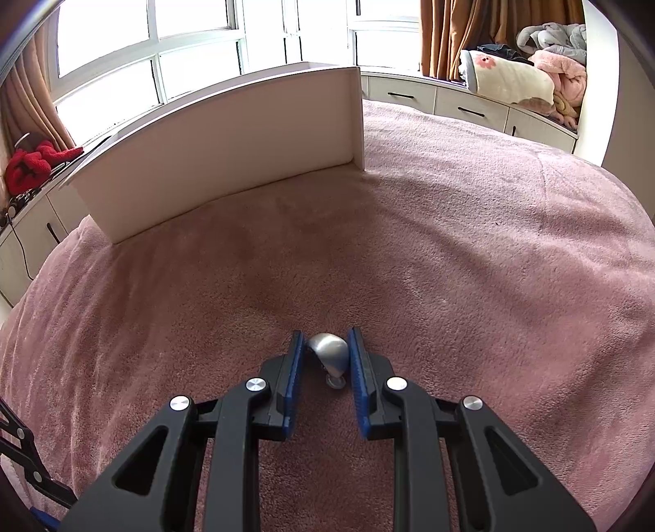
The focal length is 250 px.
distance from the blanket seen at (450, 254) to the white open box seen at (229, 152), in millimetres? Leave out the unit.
188
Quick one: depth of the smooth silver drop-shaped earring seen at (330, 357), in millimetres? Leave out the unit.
105
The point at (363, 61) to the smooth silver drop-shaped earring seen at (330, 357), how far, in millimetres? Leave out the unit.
2122
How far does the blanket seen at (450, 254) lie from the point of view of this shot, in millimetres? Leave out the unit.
143
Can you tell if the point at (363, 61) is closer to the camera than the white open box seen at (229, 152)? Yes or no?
No.
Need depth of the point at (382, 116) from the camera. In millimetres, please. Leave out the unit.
299
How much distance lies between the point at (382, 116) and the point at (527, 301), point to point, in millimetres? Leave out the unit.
305
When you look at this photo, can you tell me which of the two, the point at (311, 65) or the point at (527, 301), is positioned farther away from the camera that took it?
point at (311, 65)
